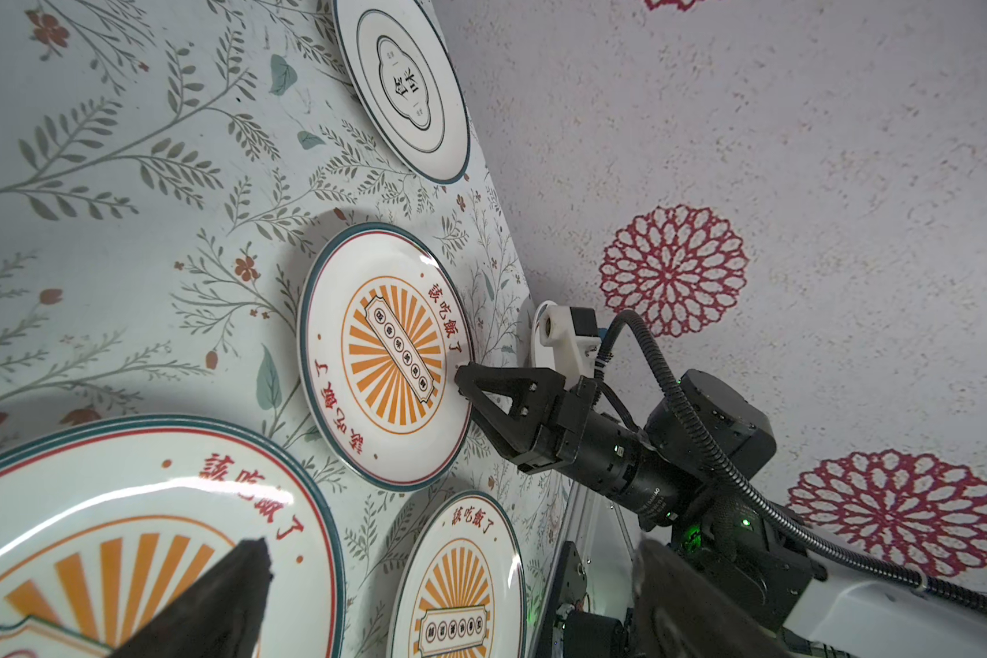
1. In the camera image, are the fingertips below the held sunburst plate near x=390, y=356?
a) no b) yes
b
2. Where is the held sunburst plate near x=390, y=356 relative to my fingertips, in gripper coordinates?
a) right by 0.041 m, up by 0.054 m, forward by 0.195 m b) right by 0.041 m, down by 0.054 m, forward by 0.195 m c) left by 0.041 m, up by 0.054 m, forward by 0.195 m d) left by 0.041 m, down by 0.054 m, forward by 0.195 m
d
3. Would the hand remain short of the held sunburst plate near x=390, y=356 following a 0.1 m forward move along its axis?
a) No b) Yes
b
